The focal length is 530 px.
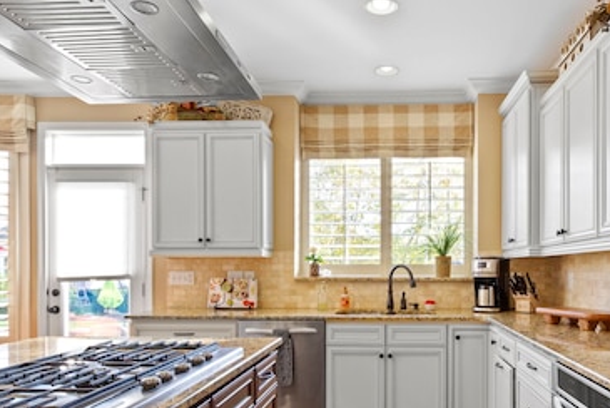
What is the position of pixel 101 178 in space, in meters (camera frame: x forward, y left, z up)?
(4.61, 1.61, 0.18)

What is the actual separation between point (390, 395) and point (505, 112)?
7.36 feet

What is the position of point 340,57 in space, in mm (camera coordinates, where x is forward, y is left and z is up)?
(3752, -265, 989)

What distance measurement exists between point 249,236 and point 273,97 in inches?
45.8

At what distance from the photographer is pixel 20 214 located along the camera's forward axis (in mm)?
4662

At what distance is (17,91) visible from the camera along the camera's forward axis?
474cm

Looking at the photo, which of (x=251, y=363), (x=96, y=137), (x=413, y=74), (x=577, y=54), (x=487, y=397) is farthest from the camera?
(x=96, y=137)

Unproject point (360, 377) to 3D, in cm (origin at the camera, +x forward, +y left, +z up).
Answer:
(355, -39, -121)

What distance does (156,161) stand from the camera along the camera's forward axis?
4199 millimetres

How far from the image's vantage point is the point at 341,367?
3579 mm

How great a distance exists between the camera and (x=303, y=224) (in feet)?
14.6

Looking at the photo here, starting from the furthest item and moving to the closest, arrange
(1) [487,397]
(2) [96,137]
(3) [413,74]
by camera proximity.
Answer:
(2) [96,137] → (3) [413,74] → (1) [487,397]

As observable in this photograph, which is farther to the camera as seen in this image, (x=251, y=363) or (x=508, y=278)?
(x=508, y=278)

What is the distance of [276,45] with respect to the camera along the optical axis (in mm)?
3650

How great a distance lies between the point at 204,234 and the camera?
4097 mm

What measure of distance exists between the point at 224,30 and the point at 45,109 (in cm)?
208

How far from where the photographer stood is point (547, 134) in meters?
3.10

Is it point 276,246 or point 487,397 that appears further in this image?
point 276,246

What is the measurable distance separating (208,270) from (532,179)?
262 centimetres

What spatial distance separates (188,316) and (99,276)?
1109 mm

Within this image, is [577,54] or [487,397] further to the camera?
[487,397]

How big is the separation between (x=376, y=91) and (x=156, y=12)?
306 cm

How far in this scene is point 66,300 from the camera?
4.53 meters
